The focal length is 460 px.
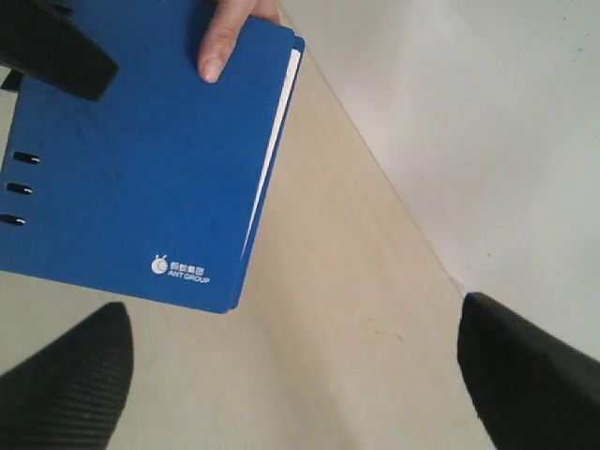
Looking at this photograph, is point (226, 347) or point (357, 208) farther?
point (357, 208)

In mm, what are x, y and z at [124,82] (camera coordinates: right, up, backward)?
(-76, 54, -203)

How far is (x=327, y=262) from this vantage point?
1.665ft

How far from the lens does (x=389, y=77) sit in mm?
577

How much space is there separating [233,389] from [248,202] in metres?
0.246

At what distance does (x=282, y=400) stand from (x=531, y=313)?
0.288 meters

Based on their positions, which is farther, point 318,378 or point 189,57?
point 318,378

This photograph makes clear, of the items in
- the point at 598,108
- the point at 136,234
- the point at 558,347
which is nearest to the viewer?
the point at 558,347

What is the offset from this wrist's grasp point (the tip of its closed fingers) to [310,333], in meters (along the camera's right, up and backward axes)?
(0.012, -0.094, -0.337)

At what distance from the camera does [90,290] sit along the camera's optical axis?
383 mm

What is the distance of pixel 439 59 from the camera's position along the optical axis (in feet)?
1.701

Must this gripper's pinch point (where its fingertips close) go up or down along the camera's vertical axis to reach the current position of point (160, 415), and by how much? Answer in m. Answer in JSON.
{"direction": "down", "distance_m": 0.131}

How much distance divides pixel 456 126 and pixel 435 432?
324 mm

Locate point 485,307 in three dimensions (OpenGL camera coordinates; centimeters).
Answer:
(4.3, -2.3, -10.7)

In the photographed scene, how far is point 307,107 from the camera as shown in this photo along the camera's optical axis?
61.3cm

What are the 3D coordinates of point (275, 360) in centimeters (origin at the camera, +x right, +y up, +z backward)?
(-2.2, -14.2, -42.6)

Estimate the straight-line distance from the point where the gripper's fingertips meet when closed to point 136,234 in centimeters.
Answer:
11.2

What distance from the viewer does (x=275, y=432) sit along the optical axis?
0.396m

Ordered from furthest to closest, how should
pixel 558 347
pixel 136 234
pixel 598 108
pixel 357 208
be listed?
pixel 357 208, pixel 598 108, pixel 136 234, pixel 558 347

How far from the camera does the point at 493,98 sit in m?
0.481

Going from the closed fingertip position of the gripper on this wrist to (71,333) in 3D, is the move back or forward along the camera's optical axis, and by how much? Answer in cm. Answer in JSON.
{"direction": "back", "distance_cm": 2.2}

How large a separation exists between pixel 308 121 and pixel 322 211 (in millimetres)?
133

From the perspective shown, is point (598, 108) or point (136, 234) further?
point (598, 108)

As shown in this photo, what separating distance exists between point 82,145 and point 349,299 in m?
0.355

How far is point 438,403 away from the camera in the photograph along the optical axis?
0.487 metres

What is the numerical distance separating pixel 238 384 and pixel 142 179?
10.12 inches

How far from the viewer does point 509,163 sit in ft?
1.588
